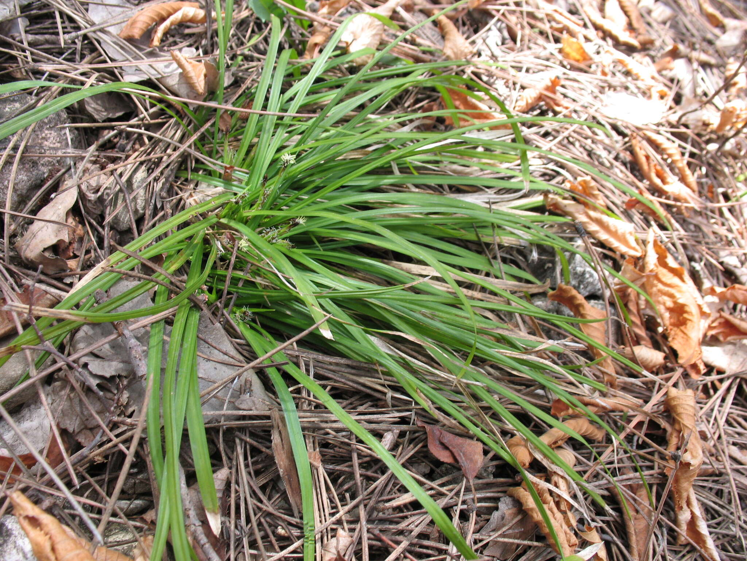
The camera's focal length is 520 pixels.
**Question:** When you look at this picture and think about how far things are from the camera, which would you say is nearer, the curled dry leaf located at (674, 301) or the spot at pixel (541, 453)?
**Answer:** spot at pixel (541, 453)

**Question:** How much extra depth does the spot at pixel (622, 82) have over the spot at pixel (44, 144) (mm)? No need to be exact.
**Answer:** 103

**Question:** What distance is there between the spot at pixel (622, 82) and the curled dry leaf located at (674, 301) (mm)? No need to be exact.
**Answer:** 144

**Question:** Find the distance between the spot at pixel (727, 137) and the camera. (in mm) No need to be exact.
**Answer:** 296

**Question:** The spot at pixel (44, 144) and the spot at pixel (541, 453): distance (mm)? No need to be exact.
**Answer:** 221

